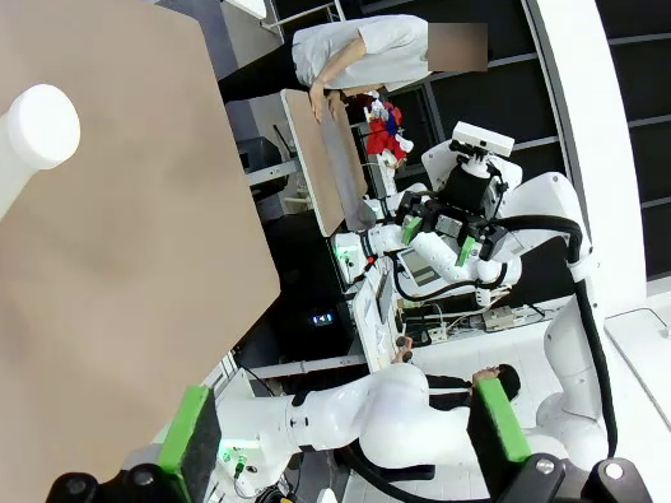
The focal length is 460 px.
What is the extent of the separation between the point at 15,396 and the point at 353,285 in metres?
1.639

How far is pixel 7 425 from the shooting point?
0.986 ft

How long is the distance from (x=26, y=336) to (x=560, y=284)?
4.775 metres

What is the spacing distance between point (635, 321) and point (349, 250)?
3.559 meters

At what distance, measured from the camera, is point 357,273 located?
1.882 m

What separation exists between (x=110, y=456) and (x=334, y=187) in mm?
1711

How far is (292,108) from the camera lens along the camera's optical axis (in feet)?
5.711

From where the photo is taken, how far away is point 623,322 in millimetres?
3891

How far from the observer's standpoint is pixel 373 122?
12.376 ft

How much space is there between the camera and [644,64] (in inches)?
139.20

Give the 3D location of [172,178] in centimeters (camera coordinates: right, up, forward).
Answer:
(-24.1, 10.8, 64.9)

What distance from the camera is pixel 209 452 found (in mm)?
126

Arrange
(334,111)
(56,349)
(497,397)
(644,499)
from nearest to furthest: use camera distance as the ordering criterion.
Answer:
(644,499)
(497,397)
(56,349)
(334,111)

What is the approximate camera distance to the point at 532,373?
365.7 centimetres

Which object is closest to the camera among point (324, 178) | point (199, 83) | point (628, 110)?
point (199, 83)

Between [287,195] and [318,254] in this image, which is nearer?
[318,254]

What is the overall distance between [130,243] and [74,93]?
20.0 centimetres

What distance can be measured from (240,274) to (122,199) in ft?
0.959

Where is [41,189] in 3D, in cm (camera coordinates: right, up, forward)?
(-30.0, 6.6, 40.3)

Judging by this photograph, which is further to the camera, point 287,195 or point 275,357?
point 287,195

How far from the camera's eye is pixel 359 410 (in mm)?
779

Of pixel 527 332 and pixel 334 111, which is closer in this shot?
pixel 334 111

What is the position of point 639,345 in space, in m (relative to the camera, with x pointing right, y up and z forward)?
(2.768, -0.837, 3.501)
